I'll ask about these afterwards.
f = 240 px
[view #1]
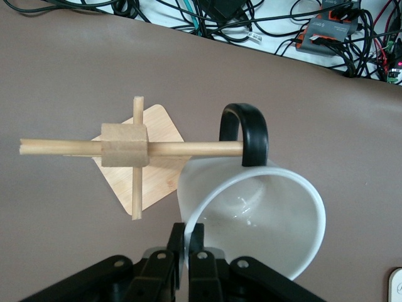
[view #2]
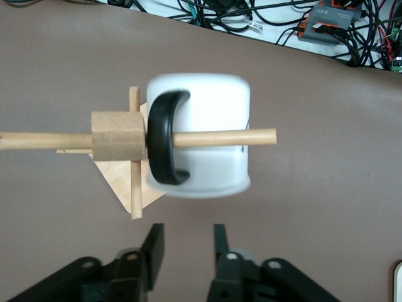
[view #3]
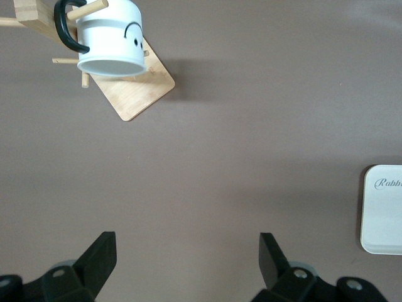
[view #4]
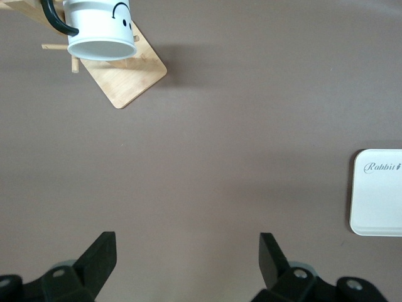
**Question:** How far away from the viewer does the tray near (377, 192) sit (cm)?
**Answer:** around 60.7 centimeters

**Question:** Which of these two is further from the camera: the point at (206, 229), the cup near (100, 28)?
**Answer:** the point at (206, 229)

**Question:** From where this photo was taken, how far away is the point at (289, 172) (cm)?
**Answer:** around 61.3 centimeters

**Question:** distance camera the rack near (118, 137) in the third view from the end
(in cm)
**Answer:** around 12.6 centimeters

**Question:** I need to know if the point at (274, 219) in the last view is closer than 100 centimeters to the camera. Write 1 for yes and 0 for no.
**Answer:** 1

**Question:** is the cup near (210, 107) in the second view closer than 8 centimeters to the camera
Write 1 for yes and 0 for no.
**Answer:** 0

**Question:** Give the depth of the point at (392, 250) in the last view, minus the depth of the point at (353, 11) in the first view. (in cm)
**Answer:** 9.0 centimeters

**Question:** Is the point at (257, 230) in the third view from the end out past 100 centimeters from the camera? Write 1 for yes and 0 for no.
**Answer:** 0

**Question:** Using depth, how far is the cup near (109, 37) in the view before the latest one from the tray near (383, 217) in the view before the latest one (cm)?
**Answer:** around 69.9 centimeters

